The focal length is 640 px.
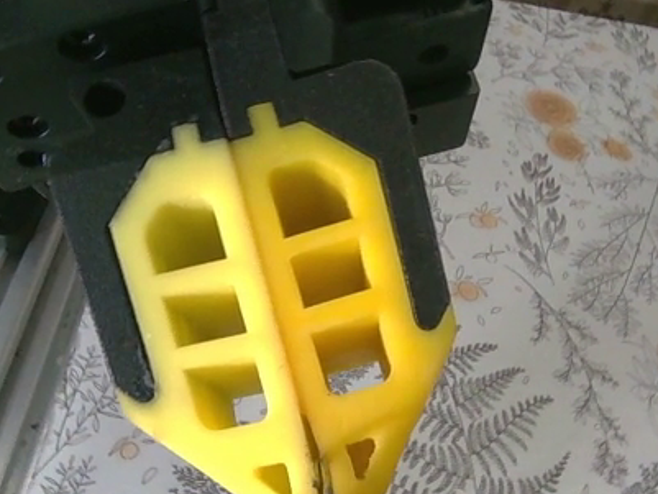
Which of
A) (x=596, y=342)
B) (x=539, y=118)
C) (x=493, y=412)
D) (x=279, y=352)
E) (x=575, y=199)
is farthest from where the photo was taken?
(x=539, y=118)

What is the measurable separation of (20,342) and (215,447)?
24.1 cm

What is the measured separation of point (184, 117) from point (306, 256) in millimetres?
27

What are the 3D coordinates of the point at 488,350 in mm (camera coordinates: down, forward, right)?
(53, 327, 82)

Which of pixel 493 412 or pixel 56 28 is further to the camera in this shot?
pixel 493 412

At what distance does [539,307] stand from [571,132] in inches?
6.61

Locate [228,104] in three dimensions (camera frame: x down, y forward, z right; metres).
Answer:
(-0.021, 0.095, -0.015)

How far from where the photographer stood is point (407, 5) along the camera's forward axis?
12.1cm

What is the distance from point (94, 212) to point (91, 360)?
0.218 metres

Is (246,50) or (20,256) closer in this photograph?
(246,50)

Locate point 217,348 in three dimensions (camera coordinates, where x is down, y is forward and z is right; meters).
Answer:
(0.015, 0.092, -0.016)

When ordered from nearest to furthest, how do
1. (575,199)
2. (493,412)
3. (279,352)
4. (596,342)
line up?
(279,352) < (493,412) < (596,342) < (575,199)

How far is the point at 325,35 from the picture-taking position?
95 millimetres

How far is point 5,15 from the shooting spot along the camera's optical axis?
9.4 centimetres

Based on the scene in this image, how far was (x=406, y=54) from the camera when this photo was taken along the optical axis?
0.414ft

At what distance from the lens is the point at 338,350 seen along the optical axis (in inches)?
3.88

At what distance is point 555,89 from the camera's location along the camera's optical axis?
0.491 metres

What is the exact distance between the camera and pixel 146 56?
100mm

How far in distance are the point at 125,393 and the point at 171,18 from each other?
0.055 metres

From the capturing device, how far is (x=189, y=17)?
3.82 inches

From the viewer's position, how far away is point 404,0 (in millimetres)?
121

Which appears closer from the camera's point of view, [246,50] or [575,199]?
[246,50]

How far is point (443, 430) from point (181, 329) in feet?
0.737
